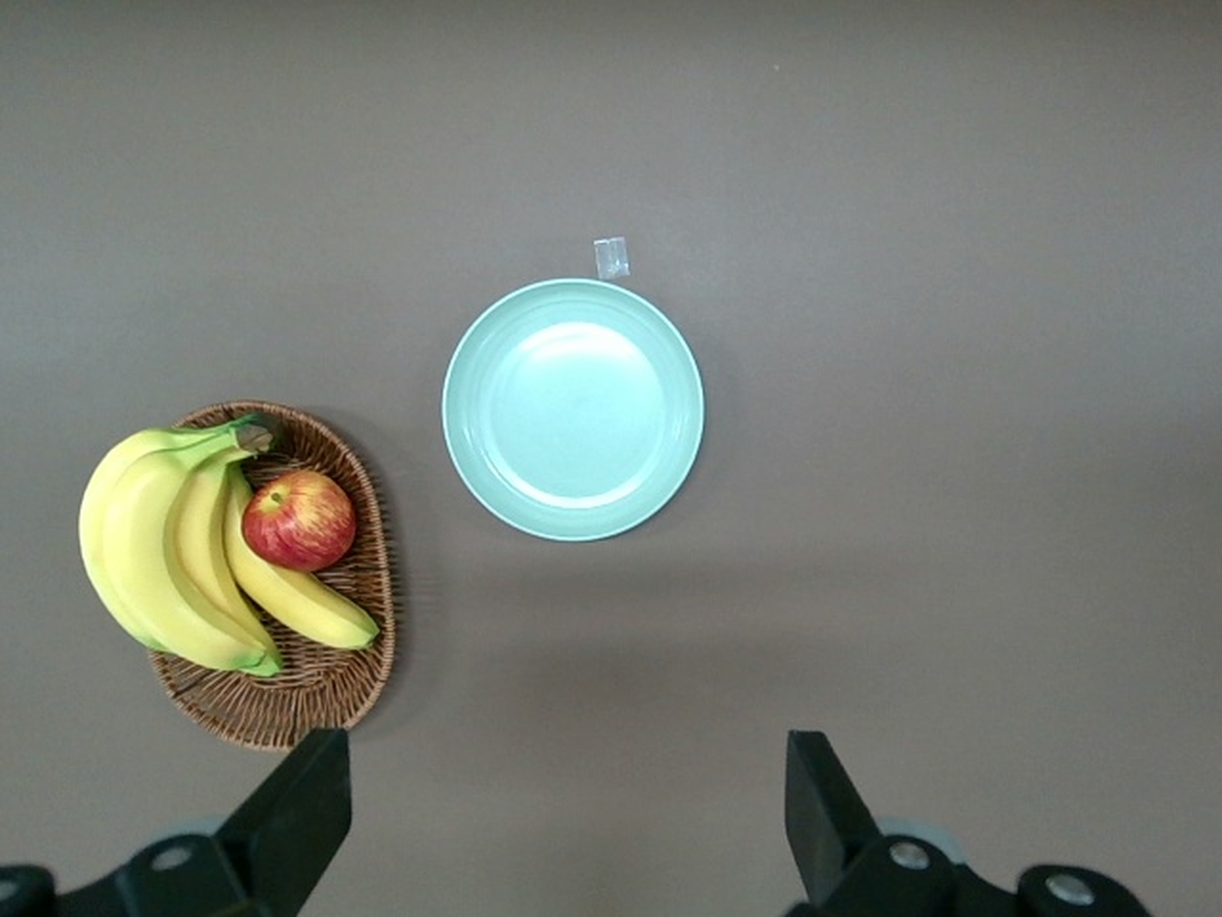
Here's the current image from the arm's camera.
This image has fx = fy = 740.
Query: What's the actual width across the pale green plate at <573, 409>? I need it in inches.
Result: 7.8 in
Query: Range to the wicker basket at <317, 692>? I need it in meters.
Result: 0.607 m
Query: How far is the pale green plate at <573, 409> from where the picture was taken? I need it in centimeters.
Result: 57.4 cm
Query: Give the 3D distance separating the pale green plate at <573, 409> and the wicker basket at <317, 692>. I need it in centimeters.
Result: 31.5 cm
